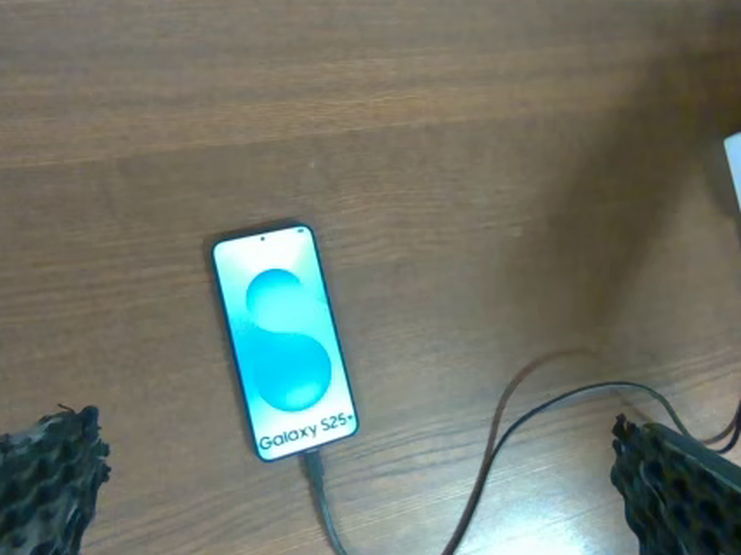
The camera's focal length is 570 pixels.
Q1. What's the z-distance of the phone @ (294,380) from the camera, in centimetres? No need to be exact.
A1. I'd estimate 40 cm.

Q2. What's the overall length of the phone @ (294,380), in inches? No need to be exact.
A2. About 6 in.

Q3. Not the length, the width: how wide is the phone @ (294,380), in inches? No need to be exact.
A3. Maybe 3 in.

